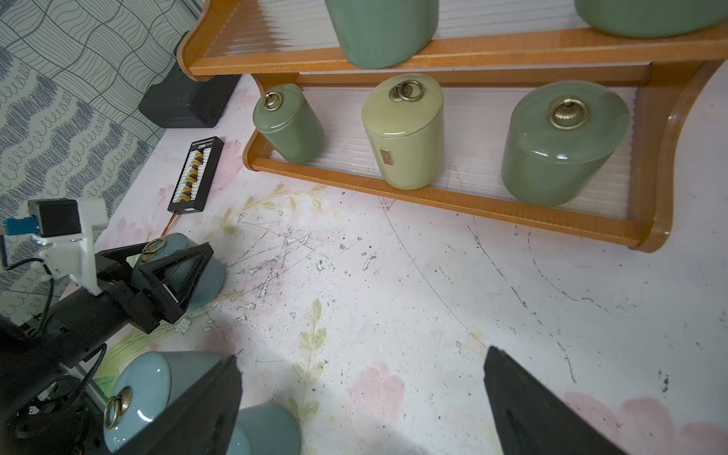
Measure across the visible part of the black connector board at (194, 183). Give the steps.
Actual size: about 14.5 cm
Endpoints: (184, 212), (211, 137)
Size in the image = sqrt((211 - 184)^2 + (212 - 137)^2) = 80 px
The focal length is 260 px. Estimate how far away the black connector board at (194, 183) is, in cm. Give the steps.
Distance = focal length * actual size / size in the image = 260 * 14.5 / 80 = 47.1 cm
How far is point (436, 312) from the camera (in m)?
0.266
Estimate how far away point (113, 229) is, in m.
0.524
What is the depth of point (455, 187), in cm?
30.4
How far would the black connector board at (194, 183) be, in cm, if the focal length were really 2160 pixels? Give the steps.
Distance = focal length * actual size / size in the image = 2160 * 14.5 / 80 = 391.5 cm
